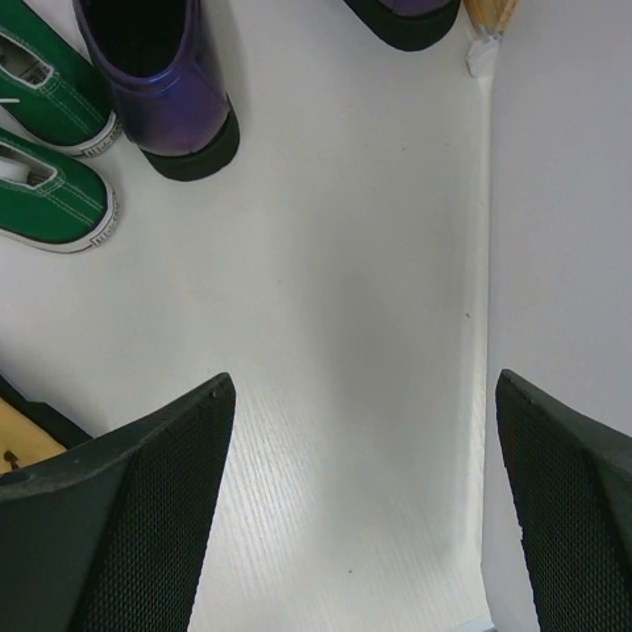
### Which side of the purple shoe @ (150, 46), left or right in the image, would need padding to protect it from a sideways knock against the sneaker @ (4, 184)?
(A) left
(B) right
A

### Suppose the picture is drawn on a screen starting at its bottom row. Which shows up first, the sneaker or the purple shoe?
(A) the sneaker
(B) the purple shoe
A

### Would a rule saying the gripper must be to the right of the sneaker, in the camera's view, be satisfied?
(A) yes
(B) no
A

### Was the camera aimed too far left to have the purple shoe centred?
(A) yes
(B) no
B

